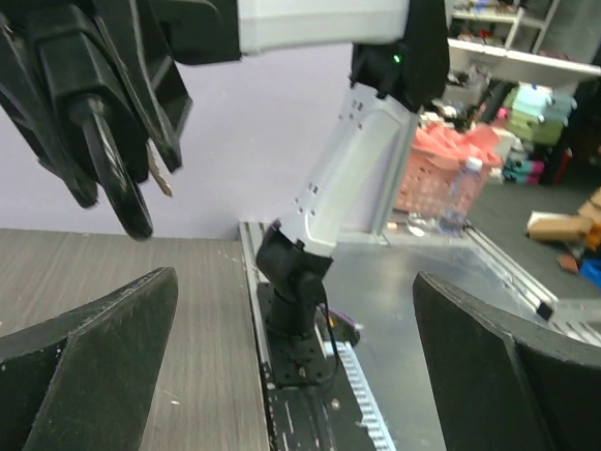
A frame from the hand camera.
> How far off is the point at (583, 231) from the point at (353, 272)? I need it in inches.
Roughly 124.6 inches.
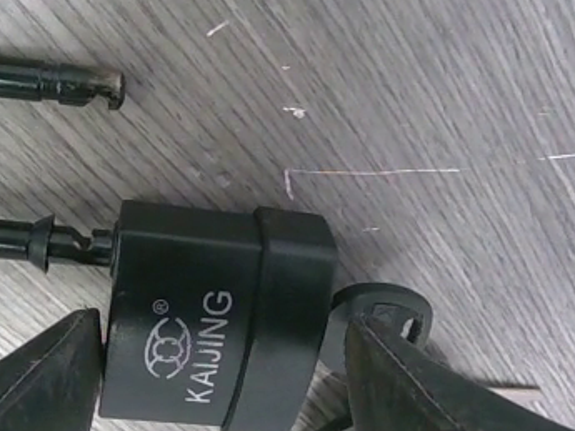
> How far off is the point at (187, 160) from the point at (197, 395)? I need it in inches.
Roughly 2.1 inches.
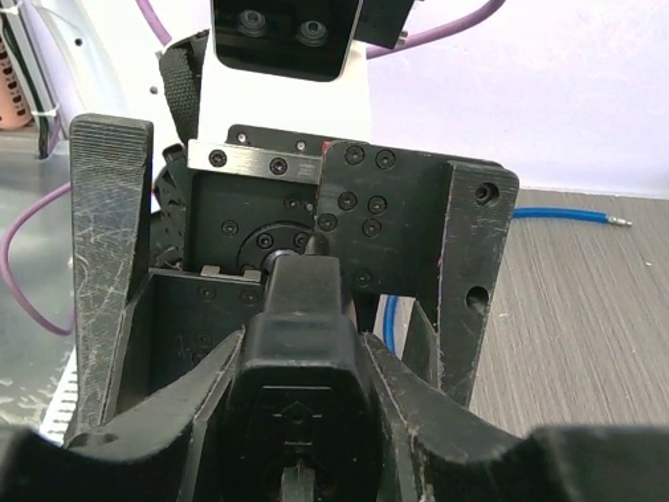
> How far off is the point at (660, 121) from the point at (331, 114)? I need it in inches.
Roughly 30.0 inches.
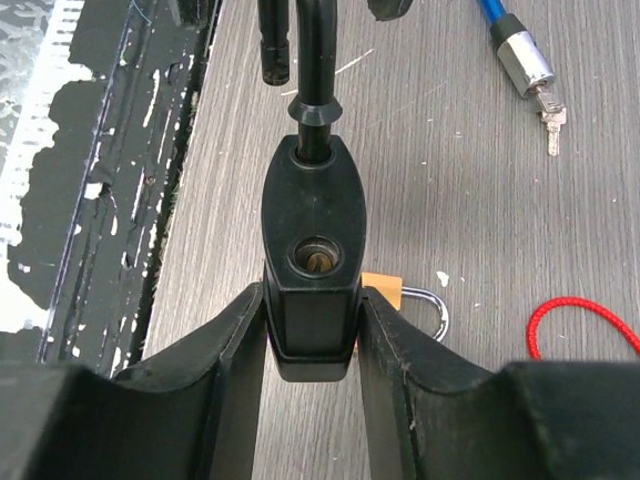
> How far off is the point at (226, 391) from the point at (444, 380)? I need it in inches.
Roughly 1.6 inches.
